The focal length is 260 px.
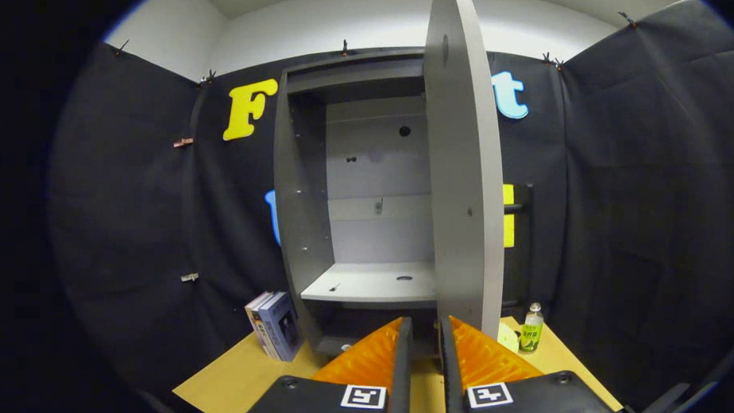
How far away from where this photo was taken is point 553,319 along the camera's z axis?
893mm

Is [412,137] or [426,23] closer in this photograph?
[412,137]

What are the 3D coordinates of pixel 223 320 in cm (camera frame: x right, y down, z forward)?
(-75.6, 62.3, 103.4)

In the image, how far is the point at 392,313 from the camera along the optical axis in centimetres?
79.5

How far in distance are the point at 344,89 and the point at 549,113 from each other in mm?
893

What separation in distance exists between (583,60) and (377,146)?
1053mm

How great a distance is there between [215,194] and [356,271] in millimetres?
794

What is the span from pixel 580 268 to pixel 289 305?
1154mm

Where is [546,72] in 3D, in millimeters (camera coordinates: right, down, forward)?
(798, -753, 860)

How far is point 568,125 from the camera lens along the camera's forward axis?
85.5cm

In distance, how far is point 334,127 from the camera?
0.838 metres

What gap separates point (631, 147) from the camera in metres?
0.541

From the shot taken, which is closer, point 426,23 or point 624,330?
point 624,330

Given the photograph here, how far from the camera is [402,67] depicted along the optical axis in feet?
1.714

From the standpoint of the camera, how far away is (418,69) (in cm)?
51.6

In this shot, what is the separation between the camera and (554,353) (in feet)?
1.658

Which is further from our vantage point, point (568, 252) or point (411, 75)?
point (568, 252)

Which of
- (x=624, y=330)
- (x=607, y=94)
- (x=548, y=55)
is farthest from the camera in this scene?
(x=548, y=55)

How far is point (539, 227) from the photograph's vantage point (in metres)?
0.909

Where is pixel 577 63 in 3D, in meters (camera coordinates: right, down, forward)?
(0.902, -0.783, 0.721)

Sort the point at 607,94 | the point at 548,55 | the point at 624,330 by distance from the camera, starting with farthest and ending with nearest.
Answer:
the point at 548,55 > the point at 607,94 > the point at 624,330

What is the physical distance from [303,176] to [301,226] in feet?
0.496

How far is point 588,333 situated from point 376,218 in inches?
41.83
